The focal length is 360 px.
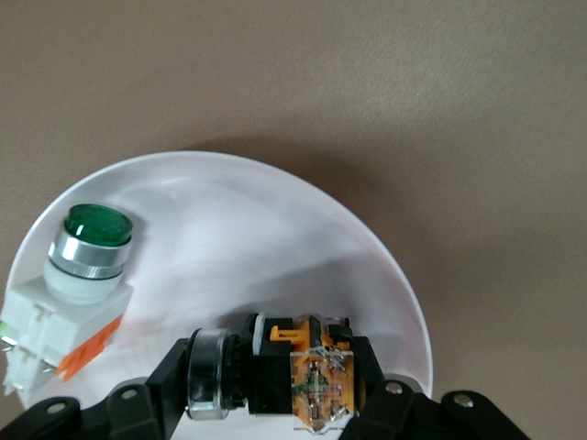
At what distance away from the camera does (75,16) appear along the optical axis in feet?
0.465

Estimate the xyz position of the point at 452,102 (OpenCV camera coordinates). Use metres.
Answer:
(0.059, -0.045, 0.134)

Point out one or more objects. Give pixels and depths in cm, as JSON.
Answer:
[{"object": "pink plate", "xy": [257, 238], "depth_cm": 15.0}, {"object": "green-and-white silver-ringed component", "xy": [87, 266], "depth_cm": 13.3}, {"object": "orange switch", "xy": [316, 376], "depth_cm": 12.7}]

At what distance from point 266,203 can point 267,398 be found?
0.074 metres

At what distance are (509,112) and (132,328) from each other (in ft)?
0.615

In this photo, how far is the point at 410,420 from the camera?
99mm

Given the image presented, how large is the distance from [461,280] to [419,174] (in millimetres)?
49

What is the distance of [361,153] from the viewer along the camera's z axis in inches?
5.60

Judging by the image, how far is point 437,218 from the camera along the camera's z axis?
144 mm

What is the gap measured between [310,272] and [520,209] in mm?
88

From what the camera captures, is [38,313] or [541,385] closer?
[38,313]

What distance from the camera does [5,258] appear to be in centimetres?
17.2

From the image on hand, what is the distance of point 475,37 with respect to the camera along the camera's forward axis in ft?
0.419

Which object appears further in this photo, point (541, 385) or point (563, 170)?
point (541, 385)

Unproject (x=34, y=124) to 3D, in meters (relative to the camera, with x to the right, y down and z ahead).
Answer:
(-0.115, -0.043, 0.154)

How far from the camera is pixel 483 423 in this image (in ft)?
0.302

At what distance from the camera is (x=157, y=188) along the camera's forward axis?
0.483ft
